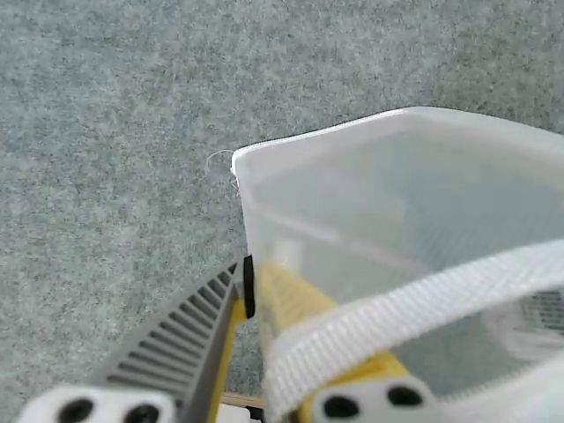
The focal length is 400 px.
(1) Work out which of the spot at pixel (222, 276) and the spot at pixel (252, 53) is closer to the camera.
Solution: spot at pixel (222, 276)
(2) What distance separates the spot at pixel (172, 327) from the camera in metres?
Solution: 0.082
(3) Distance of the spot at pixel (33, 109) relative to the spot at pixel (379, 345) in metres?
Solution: 0.253
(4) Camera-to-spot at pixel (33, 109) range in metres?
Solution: 0.245
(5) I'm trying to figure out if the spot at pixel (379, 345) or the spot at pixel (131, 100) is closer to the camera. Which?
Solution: spot at pixel (379, 345)
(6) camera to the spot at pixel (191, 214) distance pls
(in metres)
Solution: 0.260
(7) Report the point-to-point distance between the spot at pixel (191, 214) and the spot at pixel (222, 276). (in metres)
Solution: 0.159
